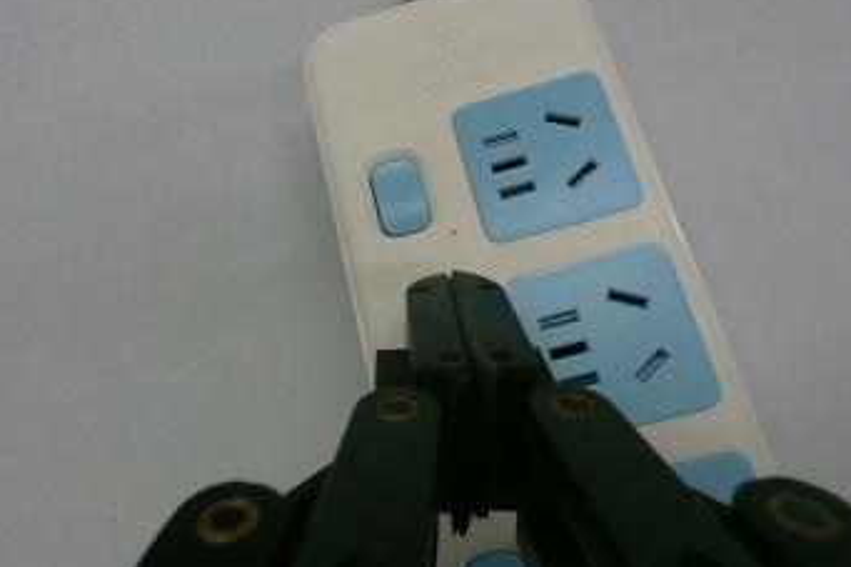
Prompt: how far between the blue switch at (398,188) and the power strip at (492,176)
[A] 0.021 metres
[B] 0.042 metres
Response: [A] 0.021 metres

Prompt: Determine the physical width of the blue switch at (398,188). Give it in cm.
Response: 1.1 centimetres

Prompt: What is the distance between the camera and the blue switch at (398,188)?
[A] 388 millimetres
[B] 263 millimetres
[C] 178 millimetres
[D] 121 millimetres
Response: [D] 121 millimetres

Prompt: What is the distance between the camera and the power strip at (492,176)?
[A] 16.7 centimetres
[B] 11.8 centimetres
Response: [B] 11.8 centimetres

